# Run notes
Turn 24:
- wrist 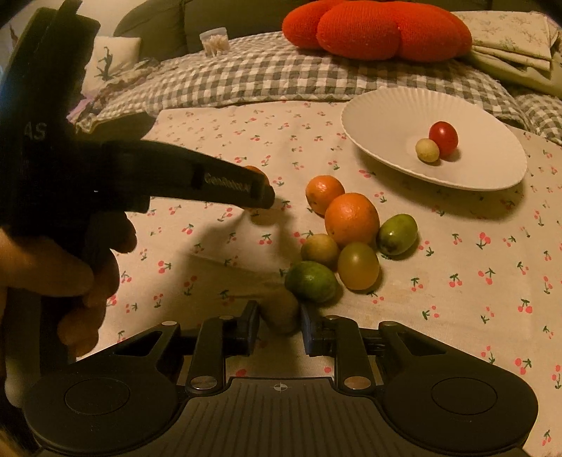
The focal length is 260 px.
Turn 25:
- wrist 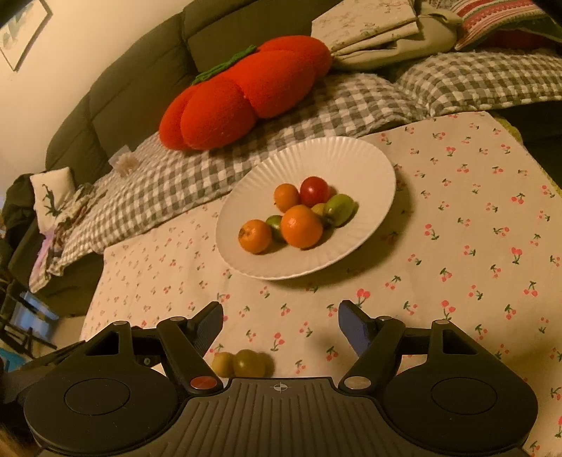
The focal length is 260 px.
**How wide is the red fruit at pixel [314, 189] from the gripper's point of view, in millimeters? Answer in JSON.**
{"estimate_mm": 34}

